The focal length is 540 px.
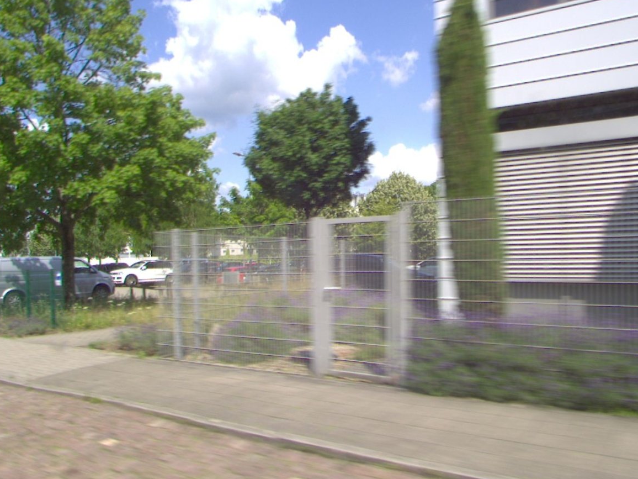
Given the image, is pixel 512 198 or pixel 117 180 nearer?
pixel 512 198

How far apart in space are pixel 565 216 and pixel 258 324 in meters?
4.63

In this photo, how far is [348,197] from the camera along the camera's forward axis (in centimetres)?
1521

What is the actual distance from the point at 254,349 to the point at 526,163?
15.5ft

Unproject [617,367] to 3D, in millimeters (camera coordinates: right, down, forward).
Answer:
(2585, 1068, 4593)

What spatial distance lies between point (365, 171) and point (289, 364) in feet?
28.6

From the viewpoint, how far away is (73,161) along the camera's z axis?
42.5 ft

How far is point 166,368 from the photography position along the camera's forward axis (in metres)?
7.38

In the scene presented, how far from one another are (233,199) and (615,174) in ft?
78.2

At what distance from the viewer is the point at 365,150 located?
15372mm

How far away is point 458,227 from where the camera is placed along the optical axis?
5.90 meters

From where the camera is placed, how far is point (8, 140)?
15.6 metres

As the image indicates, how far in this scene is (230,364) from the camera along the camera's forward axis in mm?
7630

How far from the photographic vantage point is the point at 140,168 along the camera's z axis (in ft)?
44.8

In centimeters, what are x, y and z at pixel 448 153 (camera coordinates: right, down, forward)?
(143, -91, 600)

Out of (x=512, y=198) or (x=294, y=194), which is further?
(x=294, y=194)

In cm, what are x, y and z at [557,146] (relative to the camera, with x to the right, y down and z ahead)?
(337, -126, 763)

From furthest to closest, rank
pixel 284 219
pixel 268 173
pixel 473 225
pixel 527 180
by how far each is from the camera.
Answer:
pixel 284 219
pixel 268 173
pixel 527 180
pixel 473 225

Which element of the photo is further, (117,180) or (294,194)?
(294,194)

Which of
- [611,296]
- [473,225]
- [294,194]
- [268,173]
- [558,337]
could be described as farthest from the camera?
[294,194]

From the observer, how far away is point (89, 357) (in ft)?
27.6

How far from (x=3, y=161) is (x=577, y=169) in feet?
38.8

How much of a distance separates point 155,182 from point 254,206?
15.1m
